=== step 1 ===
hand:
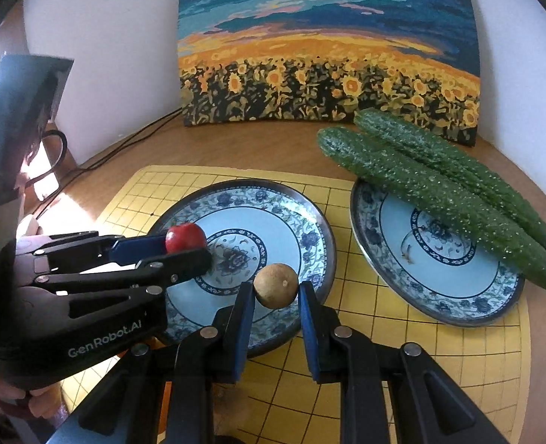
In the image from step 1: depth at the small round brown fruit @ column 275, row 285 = 10.7 cm
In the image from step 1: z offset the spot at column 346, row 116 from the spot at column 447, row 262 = 15.9 cm
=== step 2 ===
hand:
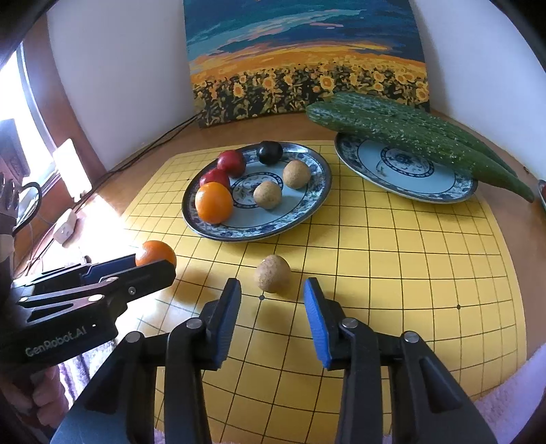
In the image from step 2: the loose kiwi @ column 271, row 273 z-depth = 12.2 cm
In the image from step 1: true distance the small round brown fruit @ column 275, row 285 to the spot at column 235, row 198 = 11.1 cm
